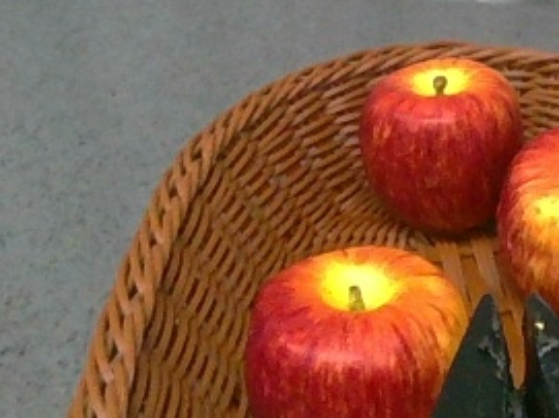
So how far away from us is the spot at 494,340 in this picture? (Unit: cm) About 8.5 cm.
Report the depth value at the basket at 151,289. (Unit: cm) 26.7 cm from the camera.
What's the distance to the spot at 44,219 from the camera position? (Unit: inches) I'd estimate 16.2 in.
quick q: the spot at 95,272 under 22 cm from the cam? no
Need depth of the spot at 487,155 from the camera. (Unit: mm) 317 mm, roughly.
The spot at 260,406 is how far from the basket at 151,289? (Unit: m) About 0.052 m, straight-line.
